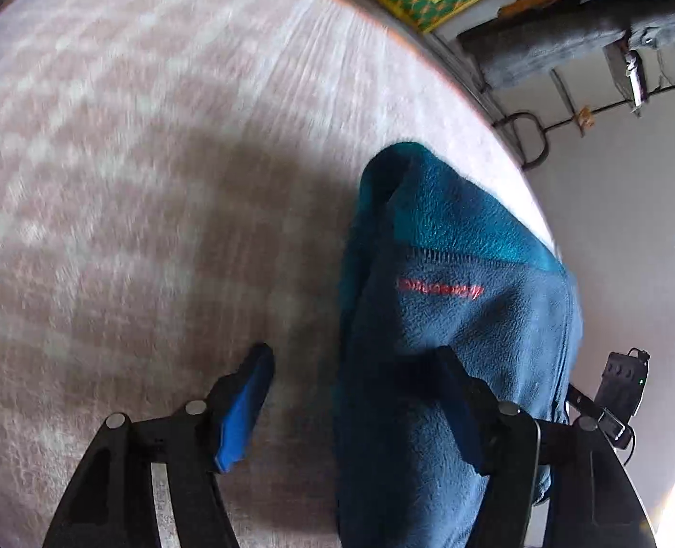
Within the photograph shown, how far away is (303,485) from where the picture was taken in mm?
118

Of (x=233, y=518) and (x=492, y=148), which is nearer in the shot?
(x=233, y=518)

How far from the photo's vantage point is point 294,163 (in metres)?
0.157

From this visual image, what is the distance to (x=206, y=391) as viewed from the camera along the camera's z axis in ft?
0.347

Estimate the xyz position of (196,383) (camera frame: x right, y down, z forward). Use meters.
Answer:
(-0.058, 0.044, 0.105)

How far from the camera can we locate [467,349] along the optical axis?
0.119 meters

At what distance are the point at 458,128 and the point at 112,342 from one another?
0.394m

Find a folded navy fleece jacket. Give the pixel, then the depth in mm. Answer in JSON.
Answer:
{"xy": [448, 336], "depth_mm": 115}

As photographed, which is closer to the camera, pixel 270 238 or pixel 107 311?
pixel 107 311

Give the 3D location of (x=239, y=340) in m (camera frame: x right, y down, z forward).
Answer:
(-0.042, 0.028, 0.120)

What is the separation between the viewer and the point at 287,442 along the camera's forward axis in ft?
0.393

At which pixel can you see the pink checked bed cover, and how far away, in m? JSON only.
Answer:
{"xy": [133, 188], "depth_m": 0.106}

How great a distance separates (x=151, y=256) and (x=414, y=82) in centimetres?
32.0

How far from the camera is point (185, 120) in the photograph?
124 mm

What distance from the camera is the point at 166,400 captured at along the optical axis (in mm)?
96

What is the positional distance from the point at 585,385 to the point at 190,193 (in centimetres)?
148.7

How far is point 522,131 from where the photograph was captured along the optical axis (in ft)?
3.719

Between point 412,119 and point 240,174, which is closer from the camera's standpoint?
point 240,174

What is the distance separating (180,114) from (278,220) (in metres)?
0.082
